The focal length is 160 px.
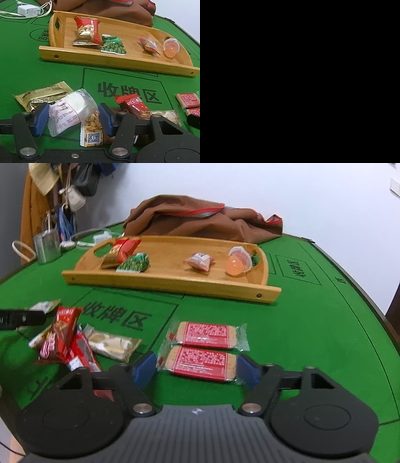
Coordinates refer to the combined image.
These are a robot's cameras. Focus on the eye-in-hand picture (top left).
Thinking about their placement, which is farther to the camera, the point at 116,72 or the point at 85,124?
the point at 116,72

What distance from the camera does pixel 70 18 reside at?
445 millimetres

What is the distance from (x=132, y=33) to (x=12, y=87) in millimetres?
380

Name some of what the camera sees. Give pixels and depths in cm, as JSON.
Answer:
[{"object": "gold packet", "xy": [42, 96], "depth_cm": 18.3}, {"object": "small red packet", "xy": [150, 45], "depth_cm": 35.5}, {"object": "red nut bag", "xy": [88, 31], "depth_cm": 30.7}, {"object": "peanut packet", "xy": [92, 133], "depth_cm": 16.7}, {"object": "jelly cup", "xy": [171, 47], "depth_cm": 37.2}, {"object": "green pea packet", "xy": [113, 44], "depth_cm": 30.5}]

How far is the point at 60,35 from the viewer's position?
31.2 centimetres

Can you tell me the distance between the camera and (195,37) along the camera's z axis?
1.03 metres

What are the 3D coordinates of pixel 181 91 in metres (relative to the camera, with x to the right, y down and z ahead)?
(0.172, 0.024, 0.295)

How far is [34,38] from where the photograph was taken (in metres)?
0.32

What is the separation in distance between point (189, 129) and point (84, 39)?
0.846 ft

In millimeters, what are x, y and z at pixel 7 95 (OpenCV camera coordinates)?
(-123, 21, 184)

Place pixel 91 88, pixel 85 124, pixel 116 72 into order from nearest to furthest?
pixel 85 124, pixel 91 88, pixel 116 72

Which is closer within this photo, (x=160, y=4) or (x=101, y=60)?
(x=101, y=60)

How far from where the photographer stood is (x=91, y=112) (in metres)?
0.16

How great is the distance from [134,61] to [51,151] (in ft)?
0.82

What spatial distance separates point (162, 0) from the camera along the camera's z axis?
870 mm

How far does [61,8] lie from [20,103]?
368 mm

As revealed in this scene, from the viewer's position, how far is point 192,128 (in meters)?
0.22

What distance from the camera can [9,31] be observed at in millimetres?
320
